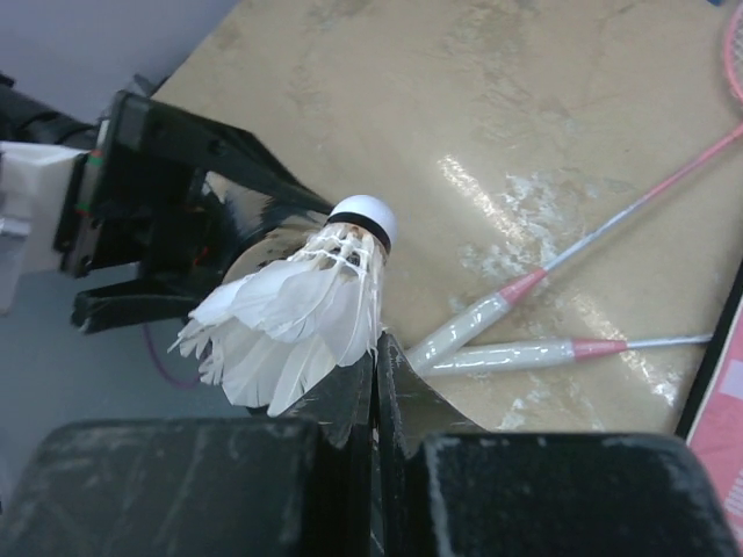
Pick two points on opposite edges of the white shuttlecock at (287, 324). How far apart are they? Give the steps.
Physical size ≈ 7.3 cm
Edge pixels: (206, 381), (387, 255)
Size in pixels = √((387 − 206)² + (381 − 255)²) = 221 px
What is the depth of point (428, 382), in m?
0.46
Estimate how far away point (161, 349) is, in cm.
57.7
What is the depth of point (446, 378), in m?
0.45
